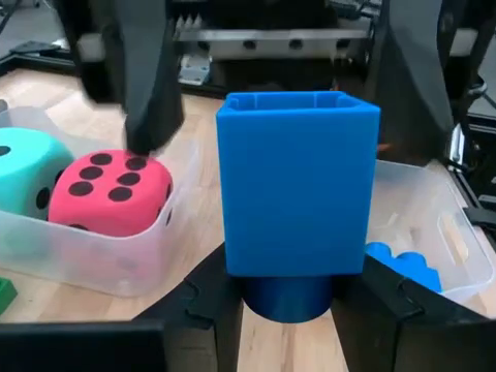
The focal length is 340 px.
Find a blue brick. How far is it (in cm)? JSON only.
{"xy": [298, 190], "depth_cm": 6.9}
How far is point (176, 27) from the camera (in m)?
0.141
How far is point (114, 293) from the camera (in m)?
0.272
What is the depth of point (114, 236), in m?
0.239
